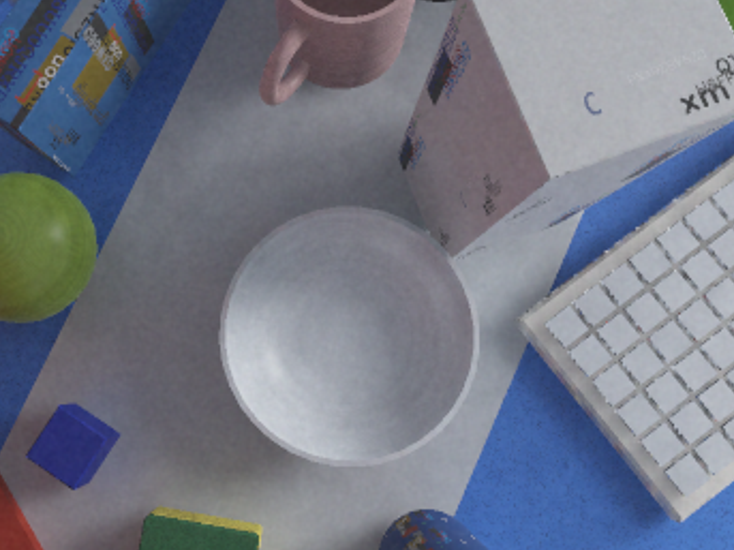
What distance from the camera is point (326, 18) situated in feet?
1.245

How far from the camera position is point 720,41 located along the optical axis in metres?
0.266

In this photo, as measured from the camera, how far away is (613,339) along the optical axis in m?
0.444

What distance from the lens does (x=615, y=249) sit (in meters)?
0.454

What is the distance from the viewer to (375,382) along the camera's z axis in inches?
17.53

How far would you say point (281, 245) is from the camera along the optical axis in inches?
16.83

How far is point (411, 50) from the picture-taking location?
47.4 cm

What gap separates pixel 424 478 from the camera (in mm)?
445
